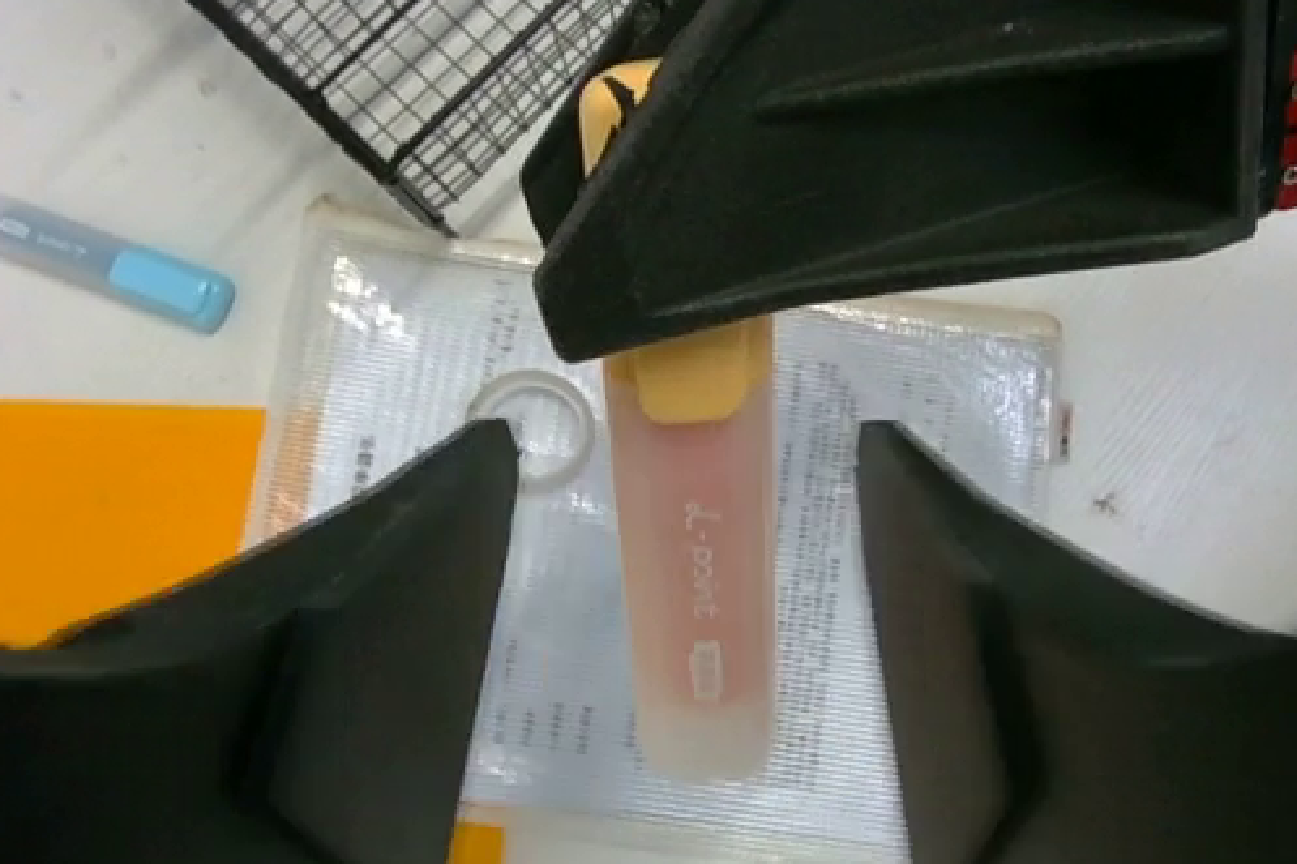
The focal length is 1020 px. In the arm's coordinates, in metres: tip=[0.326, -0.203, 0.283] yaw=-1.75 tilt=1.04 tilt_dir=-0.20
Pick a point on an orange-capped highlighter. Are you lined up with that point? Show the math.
Orange-capped highlighter: pixel (690, 400)
Where the gripper would land if it went straight down: (682, 441)
Error right in the picture ≈ 0.001 m
Error up in the picture ≈ 0.005 m
Picture right, in the arm's axes = (cos(yaw), sin(yaw)) = (cos(-1.75), sin(-1.75)) = (-0.178, -0.984)
Picture up, in the arm's axes = (-sin(yaw), cos(yaw)) = (0.984, -0.178)
Move = error right * picture right + error up * picture up = 0.001 * (-0.178, -0.984) + 0.005 * (0.984, -0.178) = (0.005, -0.002) m
New position = tip + move = (0.326, -0.203) + (0.005, -0.002) = (0.331, -0.205) m
Distance to move = sqrt(0.005^2 + (-0.002)^2) = 0.005 m
Lined up (within 0.02 m)? 0.005 < 0.02, so yes
